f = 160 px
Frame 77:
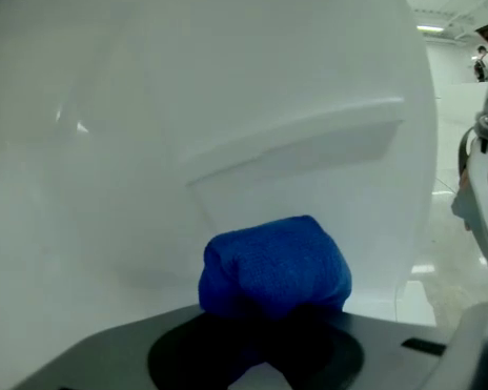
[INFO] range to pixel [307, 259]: 0.075 metres
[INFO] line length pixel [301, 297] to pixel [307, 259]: 0.021 metres
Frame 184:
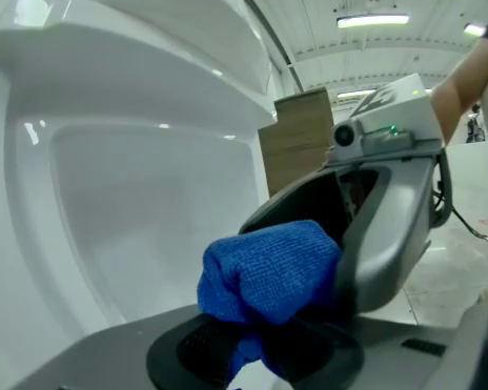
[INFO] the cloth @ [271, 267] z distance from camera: 0.068 metres
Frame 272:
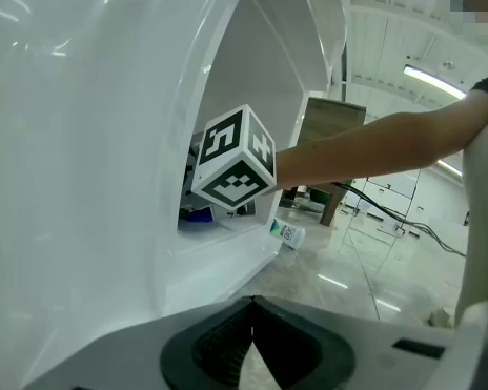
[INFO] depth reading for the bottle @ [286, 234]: 0.448 metres
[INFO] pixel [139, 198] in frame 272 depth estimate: 0.078 metres
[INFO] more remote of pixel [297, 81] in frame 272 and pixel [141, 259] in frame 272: Pixel [297, 81] in frame 272
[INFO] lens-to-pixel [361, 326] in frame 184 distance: 0.046 metres
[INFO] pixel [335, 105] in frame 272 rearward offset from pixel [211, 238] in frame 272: 0.644 metres
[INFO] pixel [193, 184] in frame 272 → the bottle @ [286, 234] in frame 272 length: 0.365 metres
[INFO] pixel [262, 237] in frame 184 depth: 0.079 metres
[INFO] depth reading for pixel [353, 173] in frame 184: 0.107 metres
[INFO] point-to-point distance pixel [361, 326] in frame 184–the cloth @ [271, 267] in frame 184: 0.051 metres
